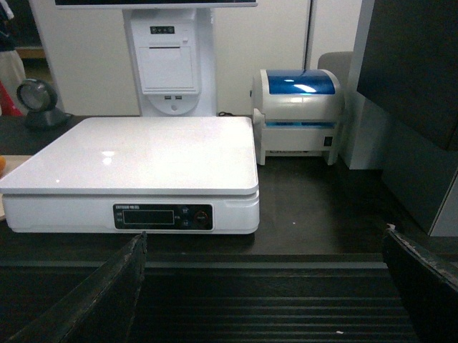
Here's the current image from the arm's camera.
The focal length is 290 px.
Please report the distance between the fingertips and the white scale seen at (x=199, y=191).
[A] 27.5 cm [B] 17.6 cm
A
